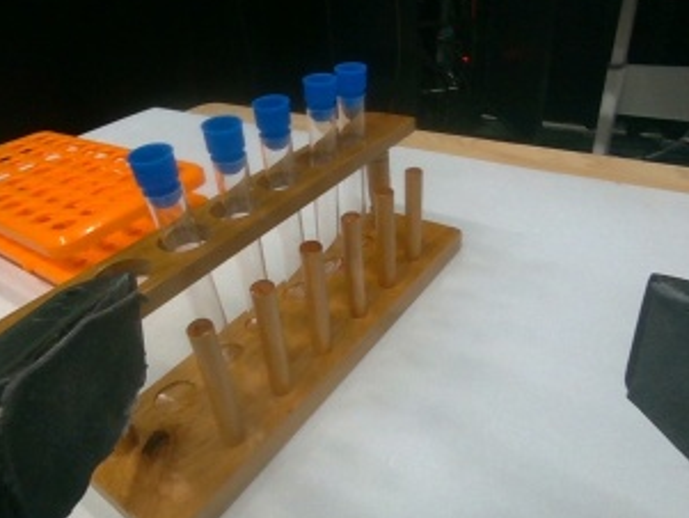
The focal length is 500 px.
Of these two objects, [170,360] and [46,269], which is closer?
[170,360]

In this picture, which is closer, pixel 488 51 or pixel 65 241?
pixel 65 241

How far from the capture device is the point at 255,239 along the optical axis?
0.698 ft

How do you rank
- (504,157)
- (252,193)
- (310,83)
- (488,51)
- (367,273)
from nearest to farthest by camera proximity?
(252,193)
(310,83)
(367,273)
(504,157)
(488,51)

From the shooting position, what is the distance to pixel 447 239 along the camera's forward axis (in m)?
0.32

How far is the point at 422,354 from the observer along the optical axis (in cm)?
25.2

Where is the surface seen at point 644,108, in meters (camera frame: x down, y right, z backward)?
(-0.454, 0.907, -1.520)

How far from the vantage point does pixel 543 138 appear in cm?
204.1

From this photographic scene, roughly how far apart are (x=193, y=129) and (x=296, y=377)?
18.03 inches

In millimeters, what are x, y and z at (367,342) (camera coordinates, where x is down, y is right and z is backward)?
(42, 11, -253)

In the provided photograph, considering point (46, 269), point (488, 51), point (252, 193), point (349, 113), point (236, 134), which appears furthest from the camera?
point (488, 51)

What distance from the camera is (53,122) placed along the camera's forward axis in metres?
1.10

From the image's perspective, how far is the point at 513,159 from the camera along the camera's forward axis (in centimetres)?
49.2

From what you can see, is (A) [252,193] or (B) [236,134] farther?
(A) [252,193]

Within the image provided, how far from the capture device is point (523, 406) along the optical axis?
0.721ft

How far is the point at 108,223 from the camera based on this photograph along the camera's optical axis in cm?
31.1

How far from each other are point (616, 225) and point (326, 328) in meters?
0.23

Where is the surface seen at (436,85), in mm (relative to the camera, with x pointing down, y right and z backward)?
(-638, 337, -1849)

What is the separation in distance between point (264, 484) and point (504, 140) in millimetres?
2069

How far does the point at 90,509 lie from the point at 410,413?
13.8 cm

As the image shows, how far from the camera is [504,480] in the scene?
0.629ft

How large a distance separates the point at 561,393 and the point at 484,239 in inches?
5.40

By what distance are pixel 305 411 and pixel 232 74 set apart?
1528 millimetres
